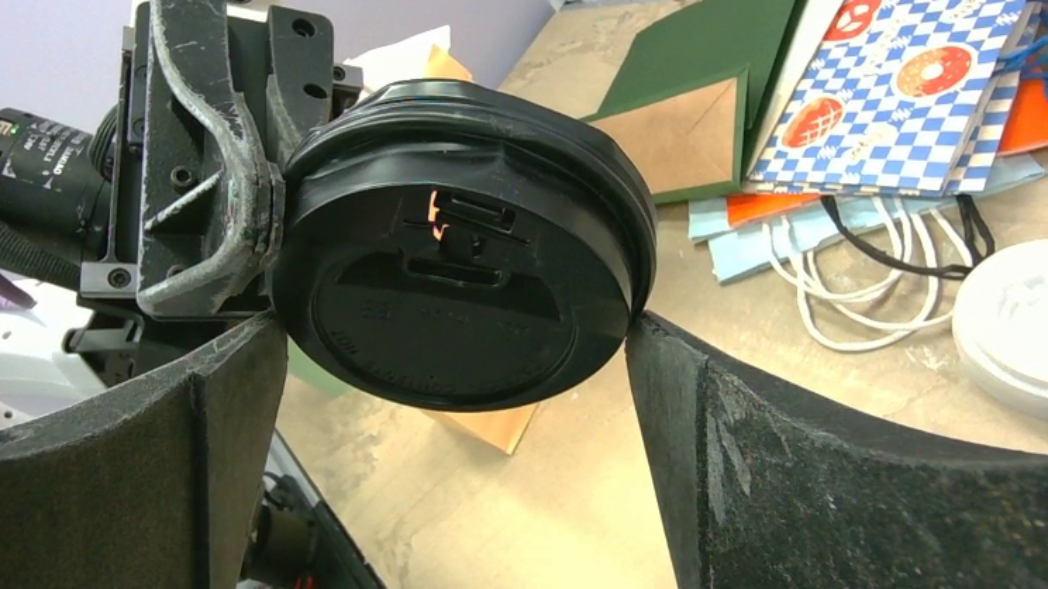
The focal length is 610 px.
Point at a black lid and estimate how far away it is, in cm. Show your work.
Pixel: (461, 279)
Edges: (287, 221), (652, 275)
Apparent size = sqrt((652 - 287)^2 + (275 - 221)^2) = 369 px
Physical size: about 7.5 cm
Depth = focal length * physical size / apparent size = 610 * 7.5 / 369 = 12.4 cm
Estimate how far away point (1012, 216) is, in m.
0.381
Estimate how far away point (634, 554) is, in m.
0.412
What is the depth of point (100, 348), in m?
0.288
